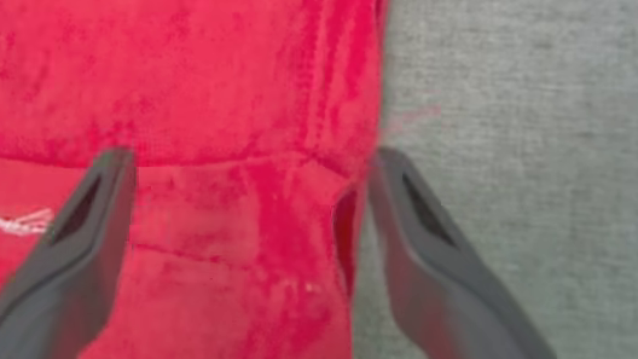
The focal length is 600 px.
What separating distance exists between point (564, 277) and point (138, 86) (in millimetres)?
102

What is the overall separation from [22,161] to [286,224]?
0.068 meters

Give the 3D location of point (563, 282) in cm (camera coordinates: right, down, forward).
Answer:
(4.8, 2.0, 12.6)

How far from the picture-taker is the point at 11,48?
144 millimetres

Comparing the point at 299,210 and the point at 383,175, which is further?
the point at 299,210

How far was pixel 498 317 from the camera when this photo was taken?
0.078m

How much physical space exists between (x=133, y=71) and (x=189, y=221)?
40 millimetres

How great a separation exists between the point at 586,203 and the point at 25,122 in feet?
0.423

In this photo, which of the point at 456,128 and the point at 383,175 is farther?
the point at 456,128

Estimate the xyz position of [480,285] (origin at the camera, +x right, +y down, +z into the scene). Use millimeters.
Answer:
(21, 14, 82)

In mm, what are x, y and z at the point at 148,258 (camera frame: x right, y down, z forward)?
(-39, 18, 132)

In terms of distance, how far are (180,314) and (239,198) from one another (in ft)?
0.093

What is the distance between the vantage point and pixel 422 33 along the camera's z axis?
0.441ft

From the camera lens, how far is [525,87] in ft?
0.431

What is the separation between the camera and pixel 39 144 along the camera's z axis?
0.139 metres

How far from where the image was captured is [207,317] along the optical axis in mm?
128

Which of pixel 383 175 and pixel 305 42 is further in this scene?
pixel 305 42

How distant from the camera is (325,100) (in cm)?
13.0

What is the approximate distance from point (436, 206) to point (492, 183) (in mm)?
39

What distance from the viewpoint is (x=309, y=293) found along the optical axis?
0.410 ft

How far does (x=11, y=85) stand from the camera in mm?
142
